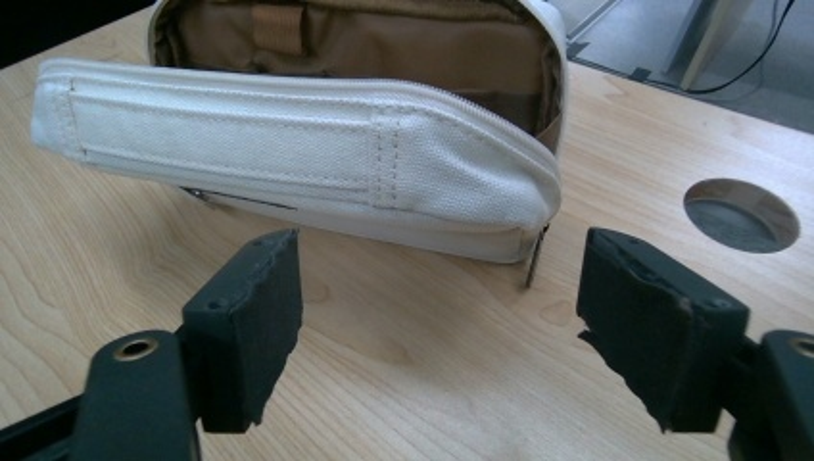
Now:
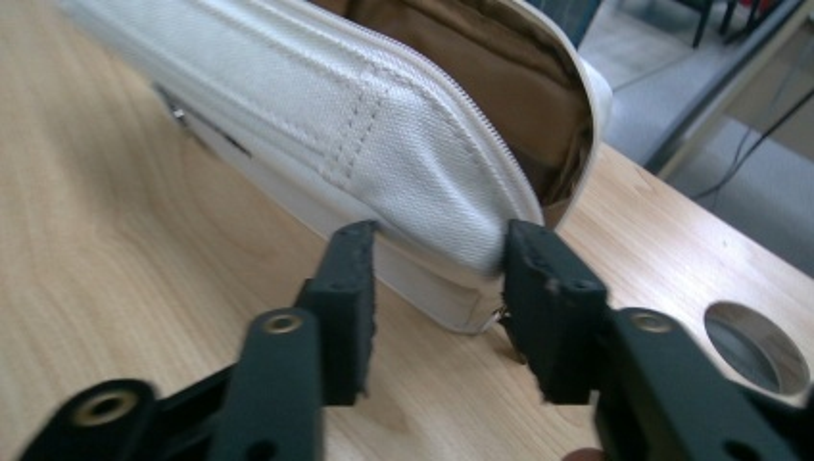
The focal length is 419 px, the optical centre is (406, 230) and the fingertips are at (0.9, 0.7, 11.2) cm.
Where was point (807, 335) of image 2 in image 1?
[799, 189]
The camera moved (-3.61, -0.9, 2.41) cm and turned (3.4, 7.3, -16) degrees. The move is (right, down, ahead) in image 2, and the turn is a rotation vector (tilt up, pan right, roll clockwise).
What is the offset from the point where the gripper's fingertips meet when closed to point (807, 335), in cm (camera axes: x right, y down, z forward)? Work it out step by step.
Same point in image 1: (799, 189)
Lens distortion: small
With the camera's turn undone = (799, 189) rotated by (-3.4, -7.3, 16) degrees = (704, 309)
Parallax in x = 704 − 807 = -103 px
Pixels from centre = 704 − 406 = 298 px
Depth = (focal length × move right − pixels from centre × move ahead) / parallax = (419 × (-3.61) − 298 × 2.41) / (-103) = (-1512.59 − 718.18) / (-103) = -2230.77 / (-103) = 21.7 cm
Right of the camera ≈ 21.0 cm
Down from the camera ≈ 5.5 cm
Offset = (right, down, depth) − fingertips = (21.0, 5.5, 21.7) − (0.9, 0.7, 11.2) = (20.1, 4.8, 10.5) cm
Between the fingers? no
